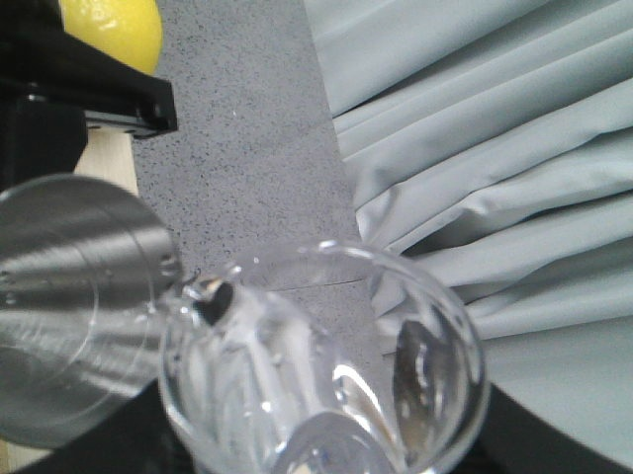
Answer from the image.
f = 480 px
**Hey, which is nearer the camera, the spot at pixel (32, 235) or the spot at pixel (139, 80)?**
the spot at pixel (32, 235)

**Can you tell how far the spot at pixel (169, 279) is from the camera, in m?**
0.103 m

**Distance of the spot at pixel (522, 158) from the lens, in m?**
0.453 m

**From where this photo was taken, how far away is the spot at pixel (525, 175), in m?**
0.453 m

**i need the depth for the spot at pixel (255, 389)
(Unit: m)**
0.091 m

